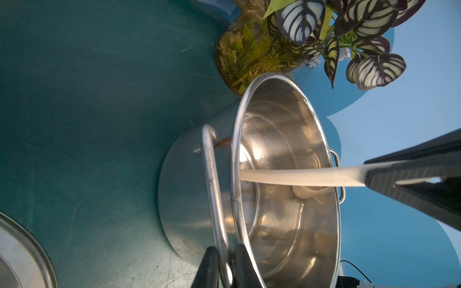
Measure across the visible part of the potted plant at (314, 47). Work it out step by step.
True size: about 29.2 cm
Edges: (216, 47), (390, 47)
Size in the image = 390 - 216 = 174 px
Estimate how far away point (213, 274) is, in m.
0.07
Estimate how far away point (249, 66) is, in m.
0.34
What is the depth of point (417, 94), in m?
0.50
